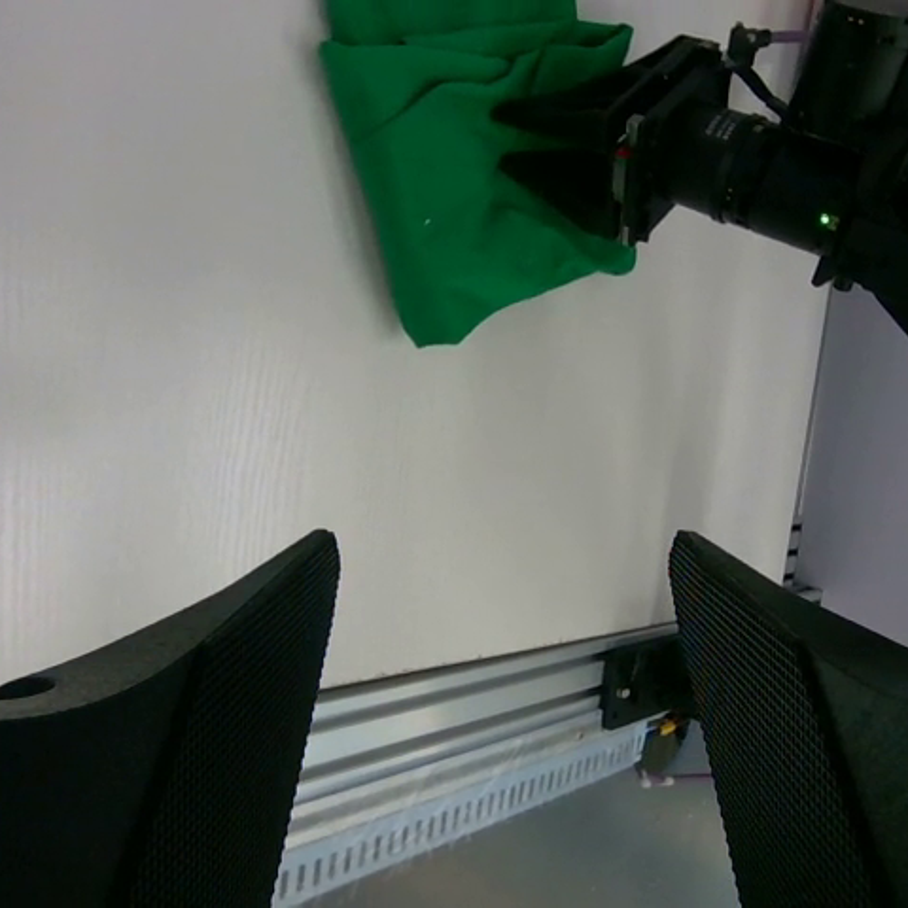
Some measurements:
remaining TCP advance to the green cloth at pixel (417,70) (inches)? 13.2
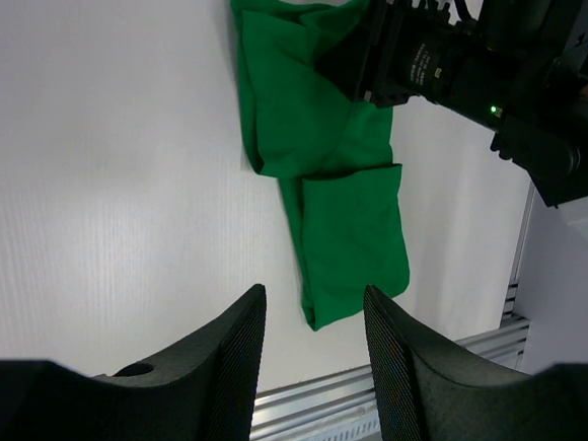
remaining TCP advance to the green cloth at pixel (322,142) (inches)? 11.3
